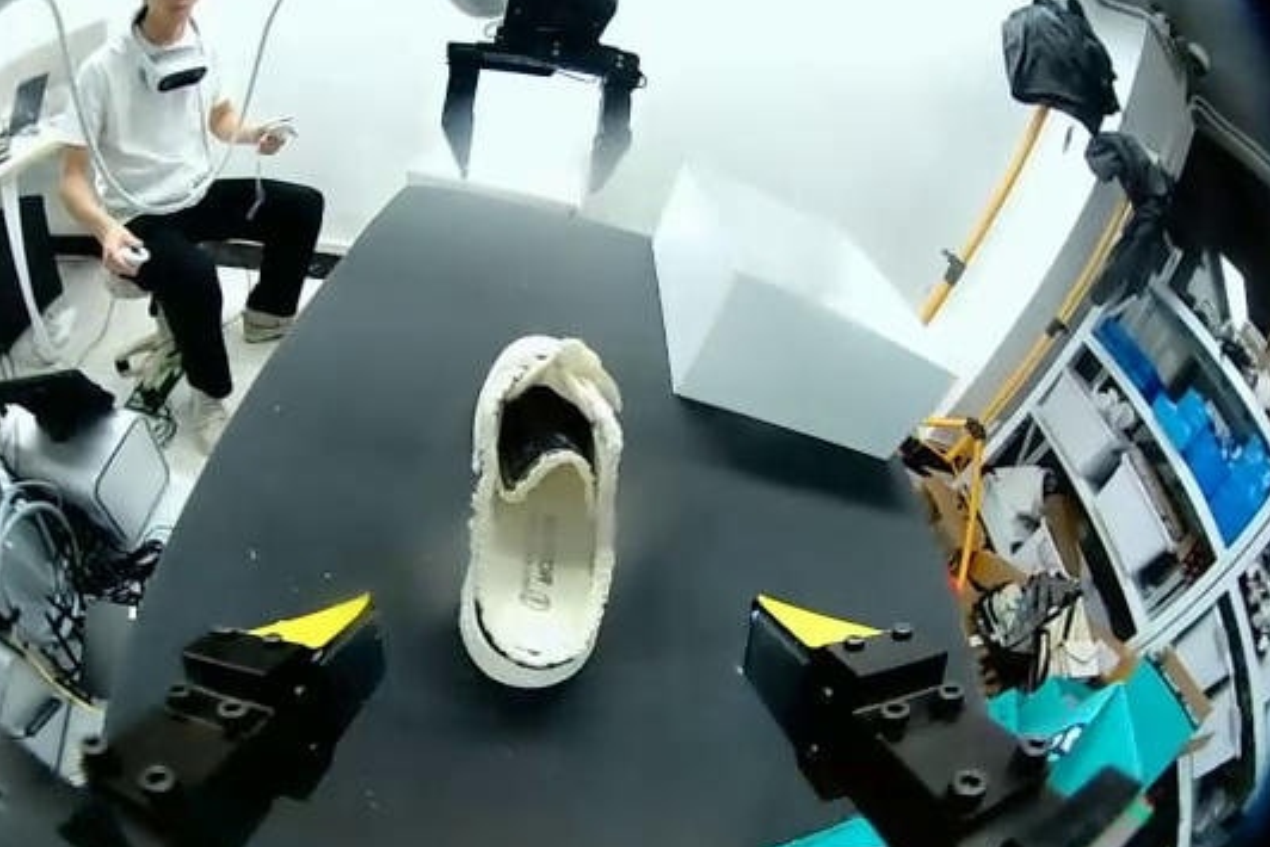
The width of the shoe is 8 cm.
